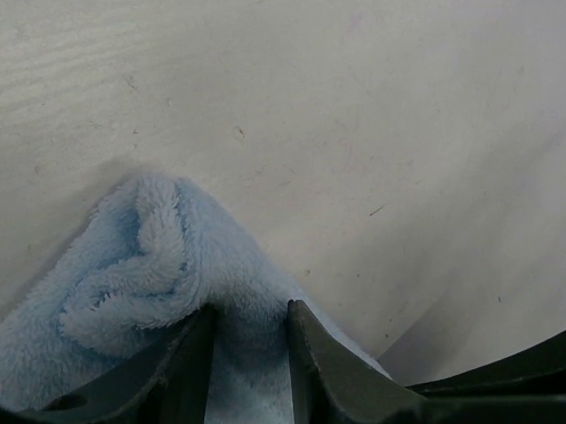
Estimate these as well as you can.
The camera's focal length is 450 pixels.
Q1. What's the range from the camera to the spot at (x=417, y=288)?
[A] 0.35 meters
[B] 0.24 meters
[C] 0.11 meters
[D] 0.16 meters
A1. B

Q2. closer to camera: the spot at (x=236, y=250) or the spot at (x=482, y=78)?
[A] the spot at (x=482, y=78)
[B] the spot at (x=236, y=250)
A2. B

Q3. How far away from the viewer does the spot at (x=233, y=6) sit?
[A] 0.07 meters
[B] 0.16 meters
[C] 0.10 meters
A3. B

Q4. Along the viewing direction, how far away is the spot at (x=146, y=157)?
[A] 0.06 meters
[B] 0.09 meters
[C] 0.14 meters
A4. C

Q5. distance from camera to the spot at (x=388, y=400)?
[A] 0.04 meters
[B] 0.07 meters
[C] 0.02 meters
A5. B

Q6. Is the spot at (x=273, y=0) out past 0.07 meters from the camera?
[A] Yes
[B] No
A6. A

